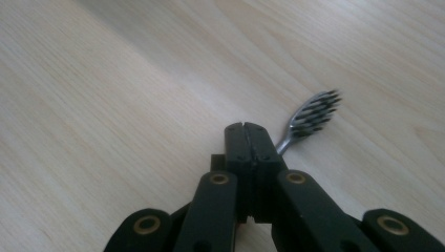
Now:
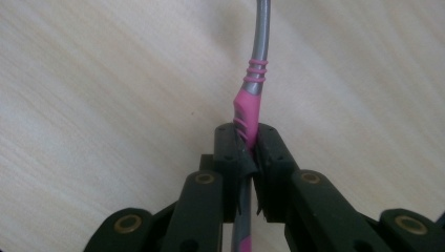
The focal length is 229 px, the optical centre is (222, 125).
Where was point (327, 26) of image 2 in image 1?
[374, 174]
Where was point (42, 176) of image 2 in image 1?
out of view
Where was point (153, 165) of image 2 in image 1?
out of view
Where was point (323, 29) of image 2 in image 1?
[370, 177]
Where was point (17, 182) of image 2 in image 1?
out of view
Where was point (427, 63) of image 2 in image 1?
out of view
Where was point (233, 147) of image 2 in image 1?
on the gripper
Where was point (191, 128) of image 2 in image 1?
out of view
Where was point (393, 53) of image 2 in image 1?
out of view
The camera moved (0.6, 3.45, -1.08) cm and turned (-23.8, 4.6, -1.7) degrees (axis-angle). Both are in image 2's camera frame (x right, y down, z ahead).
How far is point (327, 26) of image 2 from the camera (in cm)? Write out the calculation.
In image 1: (374, 174)
Lens distortion: small
Without the rotation = (374, 174) rotated by (23.8, -4.6, 1.7) degrees = (348, 81)
Shift in y = 81 - 26 = 55 px
Pixels from centre = 81 - 125 = -44 px
Depth = (focal length × move down - pixels from centre × move ahead) / shift = (229 × 3.45 - (-44) × (-1.08)) / 55 = (790.05 - 47.52) / 55 = 742.53 / 55 = 13.5 cm
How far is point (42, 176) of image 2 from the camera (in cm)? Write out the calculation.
In image 1: out of view, so can't triangulate
Depth by eye ≈ 12.8 cm
